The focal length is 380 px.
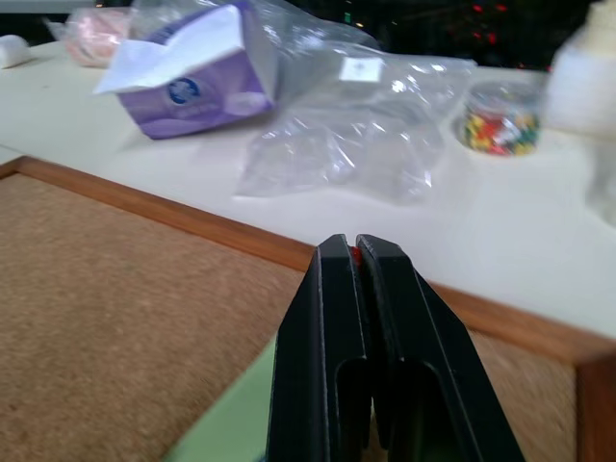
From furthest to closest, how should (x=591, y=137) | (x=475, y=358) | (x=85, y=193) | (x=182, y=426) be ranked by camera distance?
(x=591, y=137), (x=85, y=193), (x=182, y=426), (x=475, y=358)

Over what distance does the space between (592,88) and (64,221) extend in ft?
1.313

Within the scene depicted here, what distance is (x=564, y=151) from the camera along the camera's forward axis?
11.36 inches

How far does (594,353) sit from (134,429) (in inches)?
6.74

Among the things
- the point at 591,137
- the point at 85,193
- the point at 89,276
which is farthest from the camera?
the point at 591,137

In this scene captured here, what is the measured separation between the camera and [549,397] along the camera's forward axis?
130 mm

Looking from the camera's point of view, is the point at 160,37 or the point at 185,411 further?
the point at 160,37

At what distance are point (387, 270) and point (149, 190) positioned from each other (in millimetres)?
237

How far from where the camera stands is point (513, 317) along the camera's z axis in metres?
0.157

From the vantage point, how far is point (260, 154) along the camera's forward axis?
28.7cm

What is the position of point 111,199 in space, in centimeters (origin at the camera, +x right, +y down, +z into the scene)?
(-12.5, -2.0, 24.4)

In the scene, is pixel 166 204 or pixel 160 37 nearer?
pixel 166 204

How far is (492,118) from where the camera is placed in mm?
268

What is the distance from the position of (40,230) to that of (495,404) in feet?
0.838

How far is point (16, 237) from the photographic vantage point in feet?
0.727

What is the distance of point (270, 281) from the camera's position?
0.184 m

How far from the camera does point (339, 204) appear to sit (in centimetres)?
23.9

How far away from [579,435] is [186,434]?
127mm

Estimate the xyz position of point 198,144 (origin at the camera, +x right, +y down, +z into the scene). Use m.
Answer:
(-0.092, -0.074, 0.328)

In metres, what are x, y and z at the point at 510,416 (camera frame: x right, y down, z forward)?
(0.069, 0.063, 0.125)

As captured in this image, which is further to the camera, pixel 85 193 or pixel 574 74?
pixel 574 74

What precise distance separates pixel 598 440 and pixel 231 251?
6.53 inches

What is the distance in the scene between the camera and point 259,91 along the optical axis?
0.308 metres
